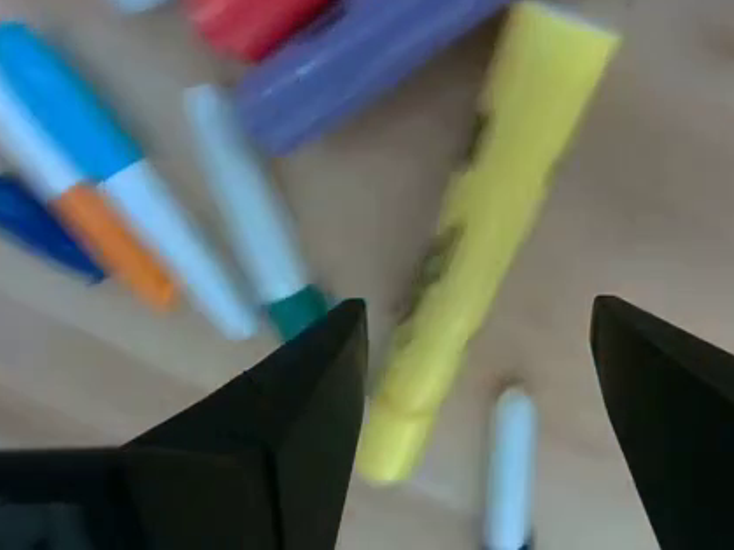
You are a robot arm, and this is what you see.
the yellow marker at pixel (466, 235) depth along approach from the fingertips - 0.006 metres
